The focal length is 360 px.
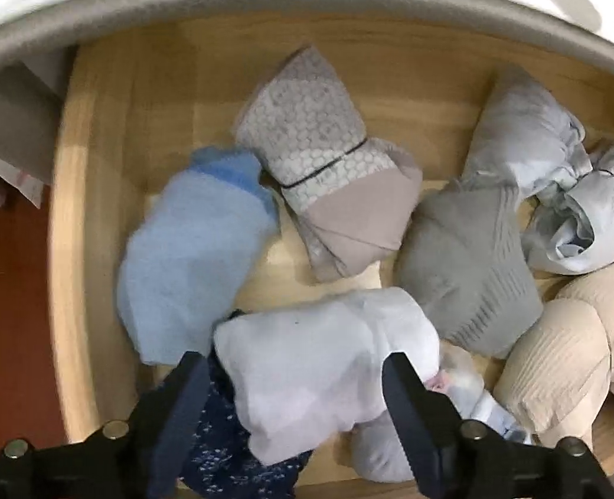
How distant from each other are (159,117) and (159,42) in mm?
44

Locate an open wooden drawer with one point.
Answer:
(94,231)

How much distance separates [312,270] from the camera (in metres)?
0.178

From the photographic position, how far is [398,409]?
94 millimetres

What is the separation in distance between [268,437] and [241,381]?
25mm

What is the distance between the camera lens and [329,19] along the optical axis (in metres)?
0.192

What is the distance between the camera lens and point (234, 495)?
13.4 centimetres

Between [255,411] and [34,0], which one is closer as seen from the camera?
[34,0]

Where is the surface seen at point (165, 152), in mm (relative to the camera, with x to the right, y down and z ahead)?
(-73, -51, 173)

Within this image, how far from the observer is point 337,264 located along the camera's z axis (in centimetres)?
17.3

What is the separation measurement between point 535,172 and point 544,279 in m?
0.072

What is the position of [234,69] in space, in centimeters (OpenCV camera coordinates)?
(-4.1, -10.2, 18.5)

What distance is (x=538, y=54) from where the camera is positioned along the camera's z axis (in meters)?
0.209

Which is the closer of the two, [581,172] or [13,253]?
[581,172]

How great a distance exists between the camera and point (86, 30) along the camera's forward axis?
0.075 meters

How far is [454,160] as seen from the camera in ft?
0.640

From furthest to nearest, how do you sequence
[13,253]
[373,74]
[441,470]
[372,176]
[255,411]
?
[13,253], [373,74], [372,176], [255,411], [441,470]

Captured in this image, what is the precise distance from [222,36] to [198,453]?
0.222 m
